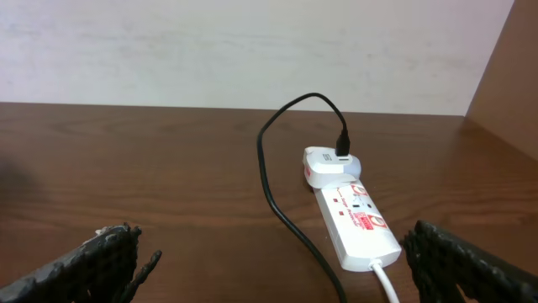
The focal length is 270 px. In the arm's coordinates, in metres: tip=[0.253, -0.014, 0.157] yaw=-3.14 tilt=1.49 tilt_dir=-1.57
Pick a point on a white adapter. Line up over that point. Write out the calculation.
White adapter: pixel (325, 163)
Going straight down, the gripper lands: below the image
Gap right in the image ≈ 0.077 m
Gap up in the image ≈ 0.227 m
Image right, in the arm's axes = (cos(yaw), sin(yaw)) = (cos(-3.14), sin(-3.14)) = (-1.000, -0.002)
Image up, in the arm's axes = (-sin(yaw), cos(yaw)) = (0.002, -1.000)
Move = gap right × image right + gap up × image up = 0.077 × (-1.000, -0.002) + 0.227 × (0.002, -1.000) = (-0.077, -0.227) m
Goal = tip + move = (0.253, -0.014) + (-0.077, -0.227) = (0.176, -0.241) m
Length of the move = √((-0.077)² + (-0.227)²) = 0.240 m
Lined up already (within 0.02 m)? 0.240 ≥ 0.02, so no
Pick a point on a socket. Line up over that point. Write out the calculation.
Socket: pixel (356, 217)
Going straight down, the gripper lands: below the image
Gap right in the image ≈ 0.106 m
Gap up in the image ≈ 0.168 m
Image right, in the arm's axes = (cos(yaw), sin(yaw)) = (cos(-3.14), sin(-3.14)) = (-1.000, -0.002)
Image up, in the arm's axes = (-sin(yaw), cos(yaw)) = (0.002, -1.000)
Move = gap right × image right + gap up × image up = 0.106 × (-1.000, -0.002) + 0.168 × (0.002, -1.000) = (-0.106, -0.168) m
Goal = tip + move = (0.253, -0.014) + (-0.106, -0.168) = (0.147, -0.182) m
Length of the move = √((-0.106)² + (-0.168)²) = 0.199 m
Lined up already (within 0.02 m)? 0.199 ≥ 0.02, so no
